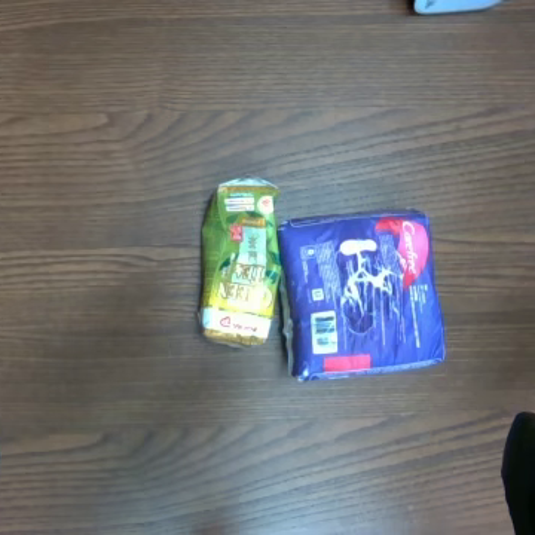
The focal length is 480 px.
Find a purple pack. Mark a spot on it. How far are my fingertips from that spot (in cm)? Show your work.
Where the fingertips would meet: pixel (235, 439), depth ≈ 9.5 cm
Purple pack: pixel (363, 327), depth ≈ 37.7 cm
Ahead = object depth - fingertip depth = 37.7 - 9.5 = 28.2 cm
Right of the fingertips ≈ 9.7 cm
Down from the fingertips ≈ 1.2 cm
Straight-line distance = sqrt(ahead^2 + right^2 + down^2) = sqrt(28.2^2 + 9.7^2 + 1.2^2) = 29.8 cm
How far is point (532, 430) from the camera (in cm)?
8.2
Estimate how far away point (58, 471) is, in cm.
42.1
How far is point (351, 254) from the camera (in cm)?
37.9
